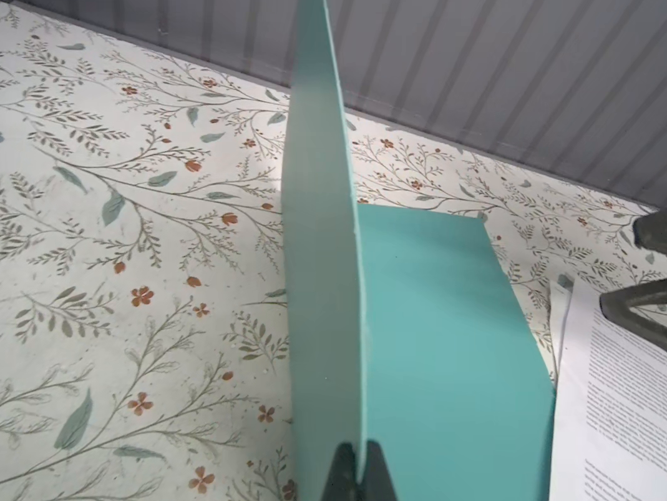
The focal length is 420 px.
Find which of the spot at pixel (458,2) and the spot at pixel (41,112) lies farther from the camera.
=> the spot at pixel (458,2)
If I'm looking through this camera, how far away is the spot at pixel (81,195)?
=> 37.8 centimeters
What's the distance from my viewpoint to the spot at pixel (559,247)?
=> 52.9 centimeters
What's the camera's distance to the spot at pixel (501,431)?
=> 35.0 centimeters
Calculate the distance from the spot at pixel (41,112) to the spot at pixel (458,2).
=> 48.2 centimeters
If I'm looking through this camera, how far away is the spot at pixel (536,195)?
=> 58.8 centimeters
